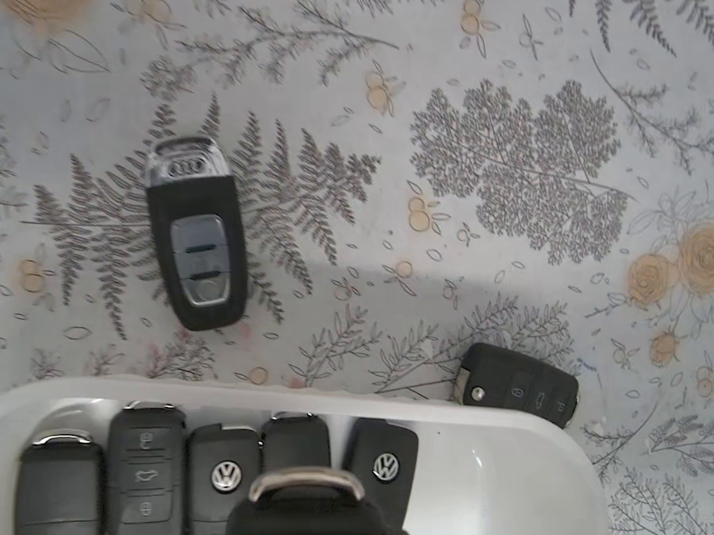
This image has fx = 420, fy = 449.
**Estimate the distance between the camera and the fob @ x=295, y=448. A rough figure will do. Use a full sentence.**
The fob @ x=295, y=448 is at a depth of 7 in.

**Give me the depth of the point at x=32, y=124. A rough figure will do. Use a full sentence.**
The depth at the point at x=32, y=124 is 7 in.

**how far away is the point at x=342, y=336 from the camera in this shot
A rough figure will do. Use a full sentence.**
The distance between the camera and the point at x=342, y=336 comes out to 8 in.

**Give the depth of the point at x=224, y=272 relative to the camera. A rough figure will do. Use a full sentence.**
The point at x=224, y=272 lies at roughly 7 in from the camera.

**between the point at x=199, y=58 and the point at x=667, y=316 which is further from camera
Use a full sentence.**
Comparing how far the point at x=199, y=58 and the point at x=667, y=316 are from the camera, the farther is the point at x=667, y=316.

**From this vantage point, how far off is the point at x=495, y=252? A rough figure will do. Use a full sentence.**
The estimated depth of the point at x=495, y=252 from the camera is 9 in.

